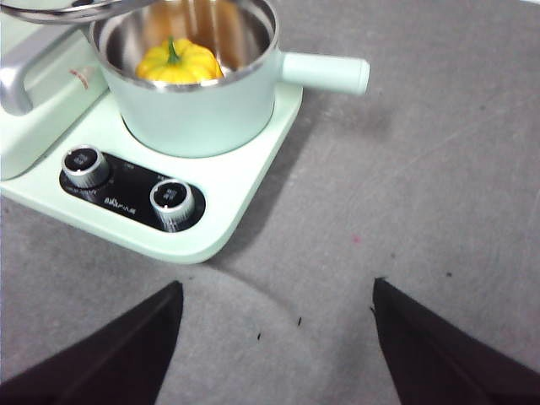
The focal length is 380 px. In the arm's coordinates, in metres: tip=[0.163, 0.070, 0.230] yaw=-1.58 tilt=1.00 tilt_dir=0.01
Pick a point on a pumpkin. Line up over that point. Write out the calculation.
Pumpkin: pixel (179, 62)
Spot straight below the gripper: (282, 403)
Gap right in the image: about -0.090 m
Gap up in the image: about 0.257 m
Image right, in the arm's axes = (cos(yaw), sin(yaw)) = (cos(-1.58), sin(-1.58)) = (-0.009, -1.000)
Image up, in the arm's axes = (-sin(yaw), cos(yaw)) = (1.000, -0.009)
Move = gap right * image right + gap up * image up = -0.090 * (-0.009, -1.000) + 0.257 * (1.000, -0.009) = (0.258, 0.088) m
New position = tip + move = (0.163, 0.070) + (0.258, 0.088) = (0.421, 0.158) m
Length of the move = sqrt(0.258^2 + 0.088^2) = 0.273 m
Lined up already (within 0.02 m)? 0.273 >= 0.02, so no
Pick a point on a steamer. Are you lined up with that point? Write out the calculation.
Steamer: pixel (203, 114)
Spot straight below the gripper: (282, 403)
Gap right in the image: about -0.062 m
Gap up in the image: about 0.189 m
Image right, in the arm's axes = (cos(yaw), sin(yaw)) = (cos(-1.58), sin(-1.58)) = (-0.009, -1.000)
Image up, in the arm's axes = (-sin(yaw), cos(yaw)) = (1.000, -0.009)
Move = gap right * image right + gap up * image up = -0.062 * (-0.009, -1.000) + 0.189 * (1.000, -0.009) = (0.190, 0.060) m
New position = tip + move = (0.163, 0.070) + (0.190, 0.060) = (0.353, 0.130) m
Length of the move = sqrt(0.190^2 + 0.060^2) = 0.199 m
Lined up (within 0.02 m)? 0.199 >= 0.02, so no
